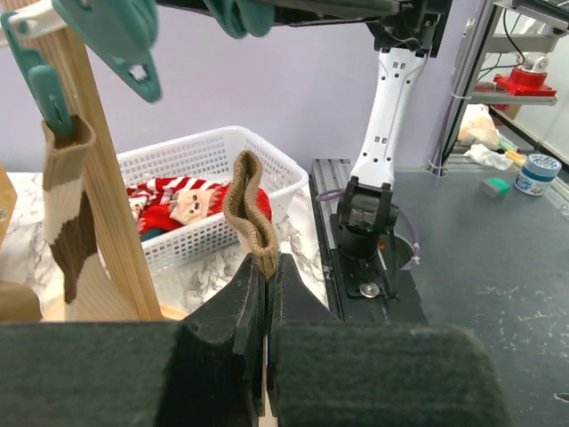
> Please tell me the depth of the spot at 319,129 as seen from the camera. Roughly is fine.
Around 31 inches
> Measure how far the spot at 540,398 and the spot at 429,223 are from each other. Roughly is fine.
Around 13 inches
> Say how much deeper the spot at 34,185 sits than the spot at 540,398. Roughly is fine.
Around 12 inches
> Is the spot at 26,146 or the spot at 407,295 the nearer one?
The spot at 407,295
